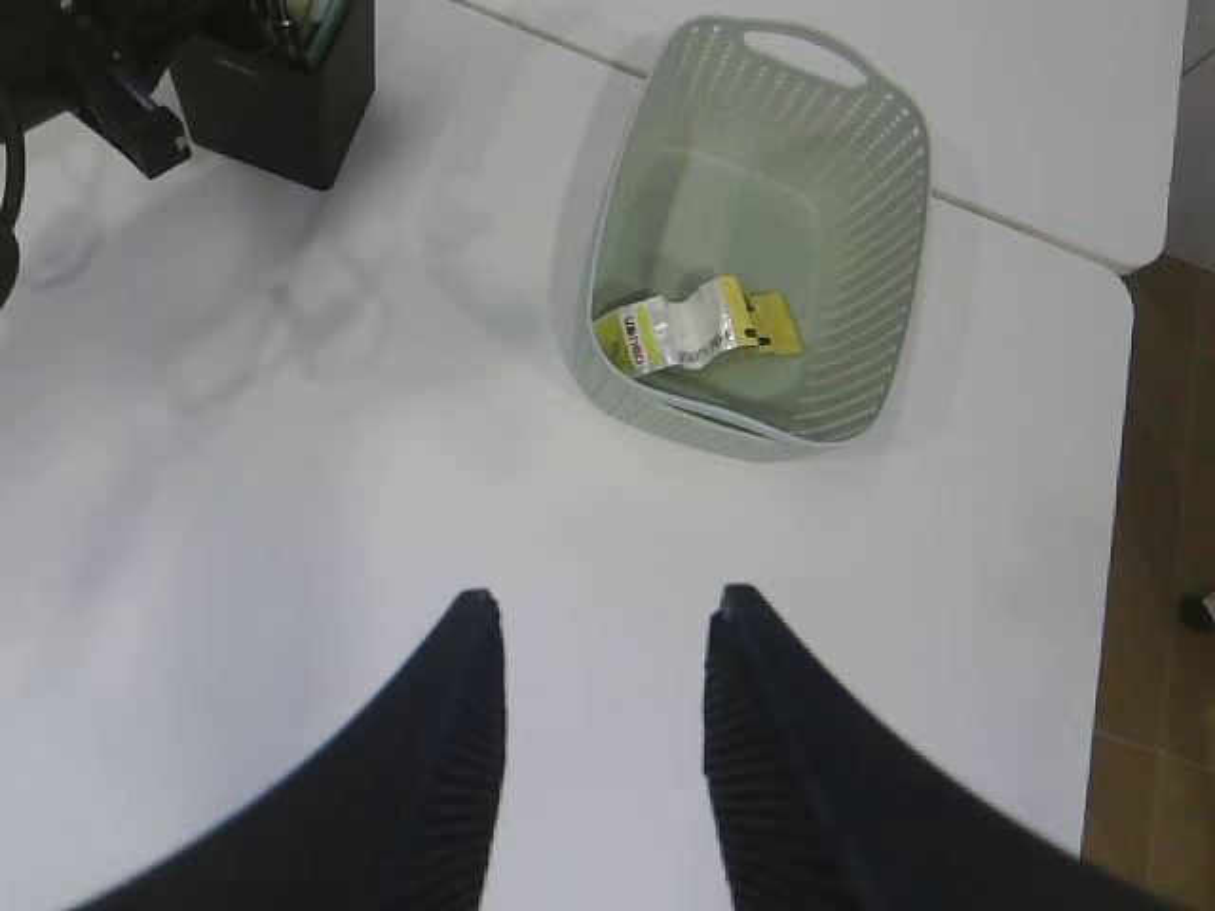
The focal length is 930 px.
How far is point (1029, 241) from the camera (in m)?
0.583
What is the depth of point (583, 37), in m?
0.556
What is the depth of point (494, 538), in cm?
46.4
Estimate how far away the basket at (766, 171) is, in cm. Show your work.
Actual size ≈ 17.0 cm
Edges: (607, 201), (916, 280)
Size in pixels = √((916 − 607)² + (280 − 201)²) = 319 px
Distance from the camera = focal length × actual size / size in pixels = 930 × 17.0 / 319 = 49.6 cm
